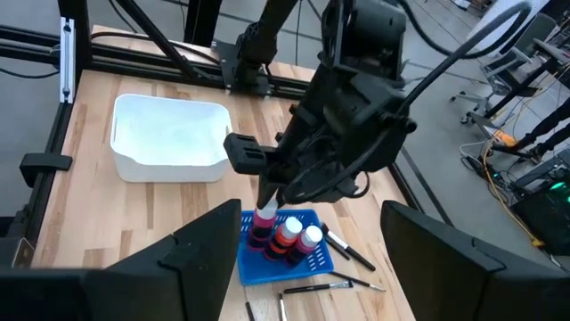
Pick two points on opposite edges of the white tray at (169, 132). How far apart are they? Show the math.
Real size ≈ 15.7 cm
Edge pixels: (166, 181), (173, 99)
Size in the image = √((173 - 166)² + (181 - 99)²) = 82 px
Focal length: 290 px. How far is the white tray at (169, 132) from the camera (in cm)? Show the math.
Depth = focal length · real size / size in the image = 290 · 15.7 / 82 = 55.5 cm
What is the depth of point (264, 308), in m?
0.443
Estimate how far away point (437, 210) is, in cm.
219.7
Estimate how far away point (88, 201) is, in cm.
44.5
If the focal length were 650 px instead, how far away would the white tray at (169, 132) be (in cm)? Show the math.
Depth = focal length · real size / size in the image = 650 · 15.7 / 82 = 124.5 cm
